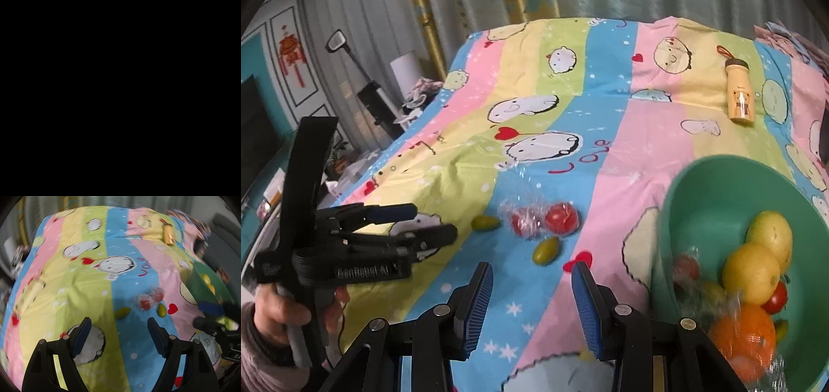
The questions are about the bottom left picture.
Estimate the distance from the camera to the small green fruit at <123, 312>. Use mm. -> 173 mm
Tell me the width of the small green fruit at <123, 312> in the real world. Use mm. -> 20 mm
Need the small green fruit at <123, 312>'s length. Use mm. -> 35 mm
